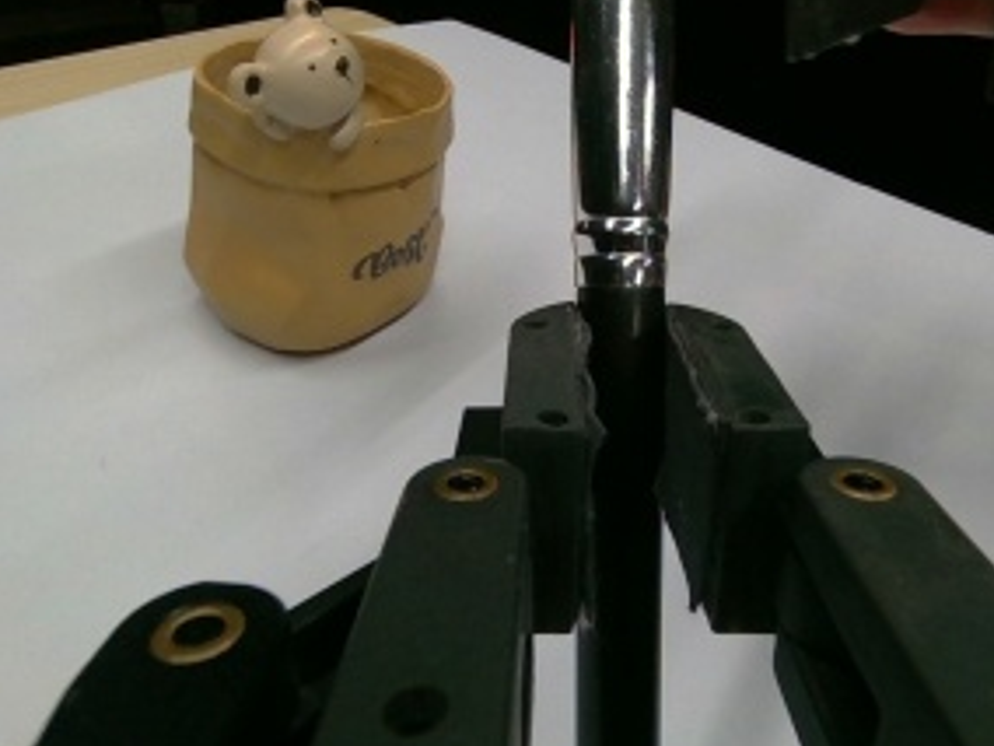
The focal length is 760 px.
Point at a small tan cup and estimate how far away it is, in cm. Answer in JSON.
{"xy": [316, 222], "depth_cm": 21.7}
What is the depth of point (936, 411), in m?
0.292
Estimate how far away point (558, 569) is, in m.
0.078
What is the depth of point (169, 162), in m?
0.316
